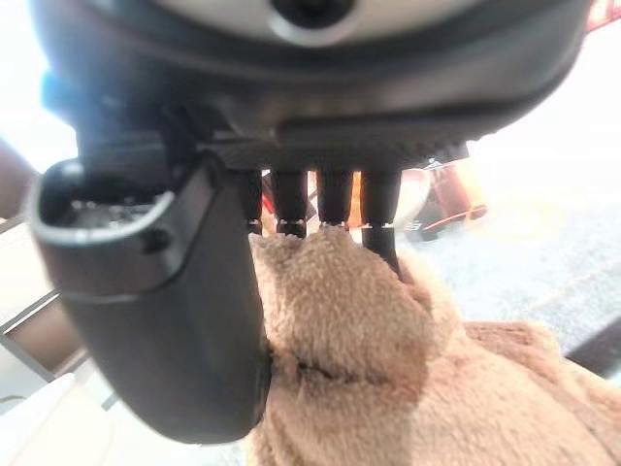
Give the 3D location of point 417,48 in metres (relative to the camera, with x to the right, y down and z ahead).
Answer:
(0.016, -0.029, 0.043)

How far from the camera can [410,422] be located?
6.7 centimetres

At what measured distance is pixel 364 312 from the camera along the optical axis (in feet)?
0.24

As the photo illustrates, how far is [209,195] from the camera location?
0.06 m

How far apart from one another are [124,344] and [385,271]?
6.2 centimetres

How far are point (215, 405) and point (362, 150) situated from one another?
0.227 ft

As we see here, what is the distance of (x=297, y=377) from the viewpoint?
0.07 meters

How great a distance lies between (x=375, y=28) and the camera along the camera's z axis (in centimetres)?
4.1

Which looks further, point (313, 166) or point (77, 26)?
point (313, 166)

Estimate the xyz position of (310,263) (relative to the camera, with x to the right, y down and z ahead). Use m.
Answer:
(0.000, 0.006, 0.078)

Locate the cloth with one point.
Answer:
(388, 370)

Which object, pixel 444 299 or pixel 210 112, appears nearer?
pixel 210 112

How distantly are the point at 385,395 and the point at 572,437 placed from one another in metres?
0.05

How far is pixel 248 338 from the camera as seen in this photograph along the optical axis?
70 millimetres

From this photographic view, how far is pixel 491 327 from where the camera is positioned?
0.353 ft

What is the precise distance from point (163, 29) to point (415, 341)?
0.260 ft

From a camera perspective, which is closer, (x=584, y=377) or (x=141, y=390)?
(x=141, y=390)

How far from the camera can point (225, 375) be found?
67mm
